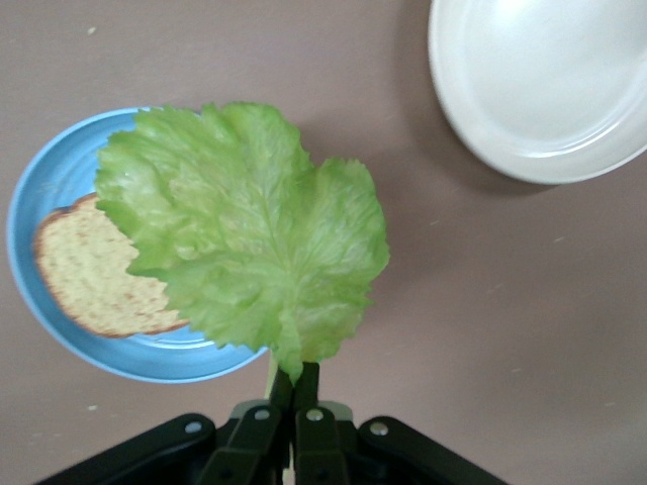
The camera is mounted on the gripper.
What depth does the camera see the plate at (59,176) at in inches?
10.0 inches.
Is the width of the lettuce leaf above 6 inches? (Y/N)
N.
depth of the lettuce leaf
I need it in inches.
5.2 inches.
